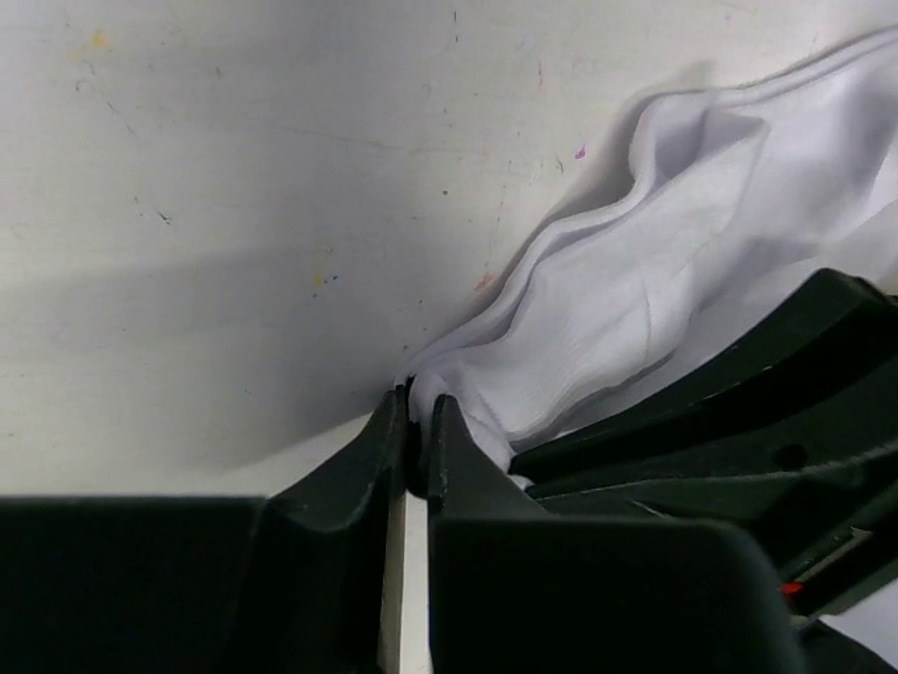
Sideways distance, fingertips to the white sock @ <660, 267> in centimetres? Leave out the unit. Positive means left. -7.6
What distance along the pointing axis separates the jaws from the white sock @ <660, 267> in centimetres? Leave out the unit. 5.3
